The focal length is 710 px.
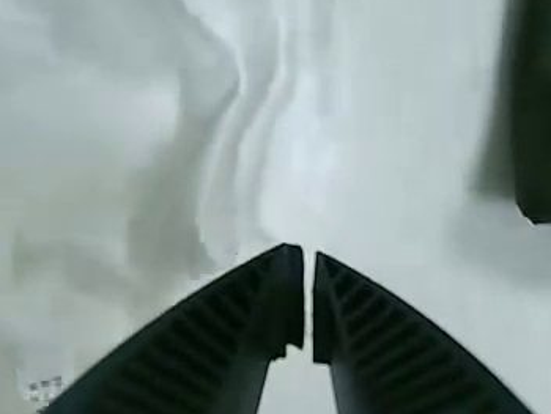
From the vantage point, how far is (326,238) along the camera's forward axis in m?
0.221

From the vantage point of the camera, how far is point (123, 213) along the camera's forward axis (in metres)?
0.216

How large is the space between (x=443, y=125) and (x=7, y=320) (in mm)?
144

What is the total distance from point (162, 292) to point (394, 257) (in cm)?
7.1

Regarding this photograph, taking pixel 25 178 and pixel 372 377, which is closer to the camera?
pixel 372 377

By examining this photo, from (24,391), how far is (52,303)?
0.024 metres

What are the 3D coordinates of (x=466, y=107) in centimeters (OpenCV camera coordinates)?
(6.4, -3.3, 23.4)

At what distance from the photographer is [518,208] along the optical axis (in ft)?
0.751

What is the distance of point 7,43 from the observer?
0.726 ft

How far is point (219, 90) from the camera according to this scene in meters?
0.226

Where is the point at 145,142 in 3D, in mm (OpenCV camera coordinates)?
(-39, -20, 220)

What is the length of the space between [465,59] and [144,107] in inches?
4.27

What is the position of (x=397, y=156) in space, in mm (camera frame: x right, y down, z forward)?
(40, -16, 228)

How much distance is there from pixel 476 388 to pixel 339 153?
139 millimetres

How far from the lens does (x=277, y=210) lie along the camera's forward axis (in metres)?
0.220

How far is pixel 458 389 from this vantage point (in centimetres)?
9.4

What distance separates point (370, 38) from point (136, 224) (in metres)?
0.098

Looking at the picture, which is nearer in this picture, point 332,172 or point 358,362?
point 358,362

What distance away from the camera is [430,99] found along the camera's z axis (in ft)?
0.764

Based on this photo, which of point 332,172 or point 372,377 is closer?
point 372,377

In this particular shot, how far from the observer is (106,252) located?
21.3 cm
